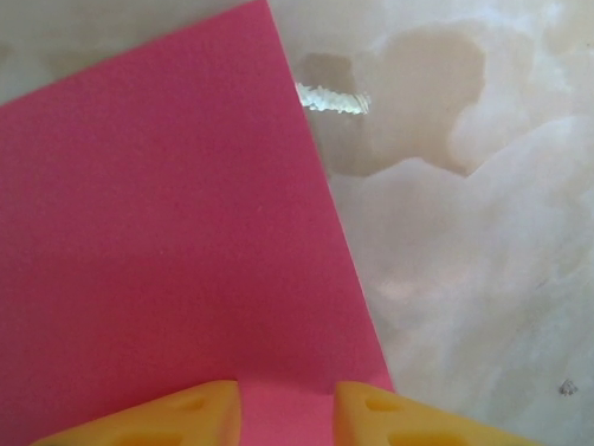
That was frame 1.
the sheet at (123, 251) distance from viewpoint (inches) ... 3
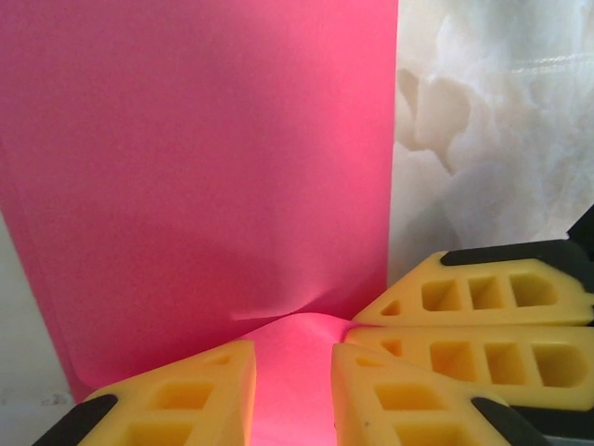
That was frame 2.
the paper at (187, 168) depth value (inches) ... 3
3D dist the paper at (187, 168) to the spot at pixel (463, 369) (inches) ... 3
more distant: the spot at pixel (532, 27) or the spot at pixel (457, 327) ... spot at pixel (532, 27)
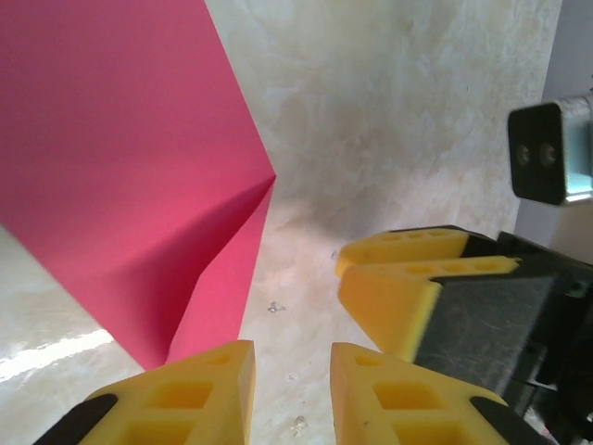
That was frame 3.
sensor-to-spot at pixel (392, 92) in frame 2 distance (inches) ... 4
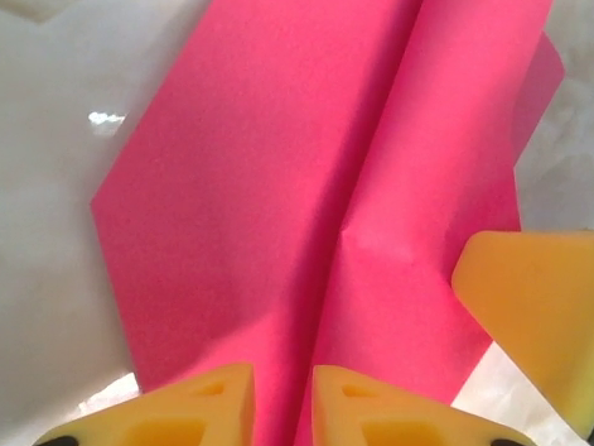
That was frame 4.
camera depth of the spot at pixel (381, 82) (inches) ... 4
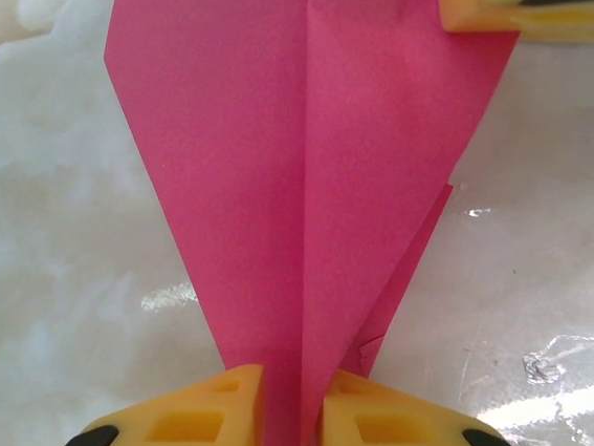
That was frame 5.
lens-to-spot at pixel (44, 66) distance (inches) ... 5
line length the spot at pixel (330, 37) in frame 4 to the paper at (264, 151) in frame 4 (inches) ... 1
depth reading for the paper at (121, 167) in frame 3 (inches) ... 5
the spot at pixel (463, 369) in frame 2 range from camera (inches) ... 3
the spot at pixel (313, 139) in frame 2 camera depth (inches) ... 4
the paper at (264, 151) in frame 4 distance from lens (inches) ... 4
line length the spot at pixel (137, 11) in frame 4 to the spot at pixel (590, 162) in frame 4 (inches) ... 6
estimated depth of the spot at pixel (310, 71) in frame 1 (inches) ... 3
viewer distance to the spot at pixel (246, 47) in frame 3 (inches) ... 6
